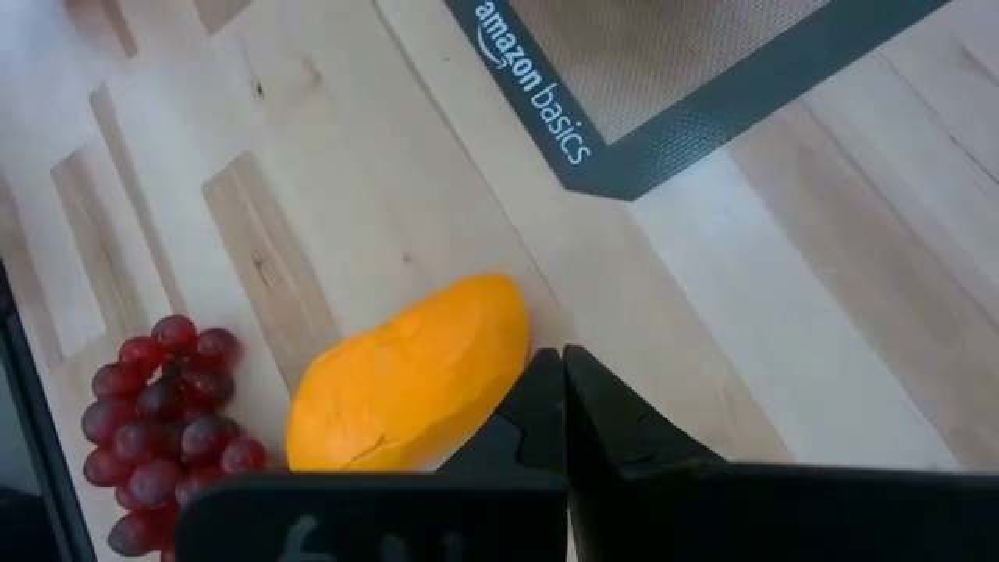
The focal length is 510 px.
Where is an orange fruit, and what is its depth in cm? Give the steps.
Position in the image: (409, 383)
Edges: (287, 458), (528, 327)
Apparent span = sqrt((528 - 287)**2 + (458 - 327)**2) = 274 px
True span ~ 10.2 cm
Distance = focal length * true span / apparent span = 510 * 10.2 / 274 = 19.0 cm
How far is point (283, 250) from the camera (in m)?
0.248
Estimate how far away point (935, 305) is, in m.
0.175
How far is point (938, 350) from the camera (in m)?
0.174
